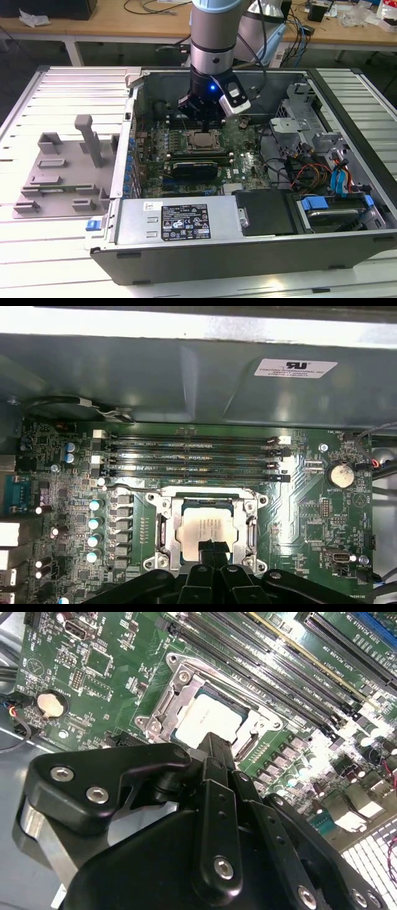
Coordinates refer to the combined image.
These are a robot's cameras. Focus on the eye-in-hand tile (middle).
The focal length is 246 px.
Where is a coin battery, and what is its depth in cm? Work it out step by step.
Pixel: (340, 475)
Edges: (326, 475), (354, 475)
Apparent span = 354 - 326 = 28 px
Real span ≈ 2.3 cm
Distance = focal length × real span / apparent span = 246 × 2.3 / 28 = 20.2 cm
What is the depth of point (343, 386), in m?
0.122
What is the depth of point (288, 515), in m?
0.210
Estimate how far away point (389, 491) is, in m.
0.228
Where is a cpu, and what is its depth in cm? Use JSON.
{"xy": [208, 528], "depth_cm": 20.0}
